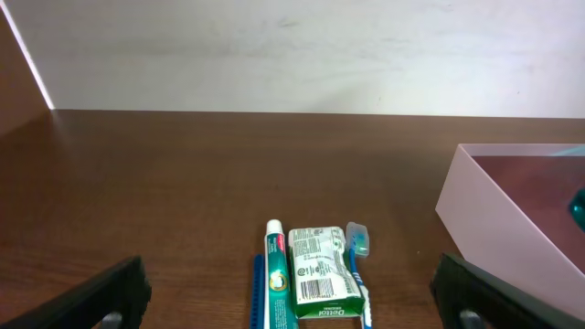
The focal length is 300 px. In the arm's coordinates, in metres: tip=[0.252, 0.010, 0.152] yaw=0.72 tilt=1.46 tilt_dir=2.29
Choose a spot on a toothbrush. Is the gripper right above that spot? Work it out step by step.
Toothbrush: pixel (358, 238)
Spot straight below the gripper: below the image
Gap right in the image ~ 0.068 m
Gap up in the image ~ 0.157 m
Image right, in the arm's axes = (cos(yaw), sin(yaw)) = (cos(0.72), sin(0.72)) = (0.752, 0.659)
Image up, in the arm's axes = (-sin(yaw), cos(yaw)) = (-0.659, 0.752)
Move = gap right * image right + gap up * image up = 0.068 * (0.752, 0.659) + 0.157 * (-0.659, 0.752) = (-0.052, 0.163) m
Target = tip + move = (0.252, 0.010) + (-0.052, 0.163) = (0.200, 0.173) m
Length of the move = sqrt((-0.052)**2 + 0.163**2) = 0.171 m
Lined up (within 0.02 m)? 0.171 >= 0.02, so no
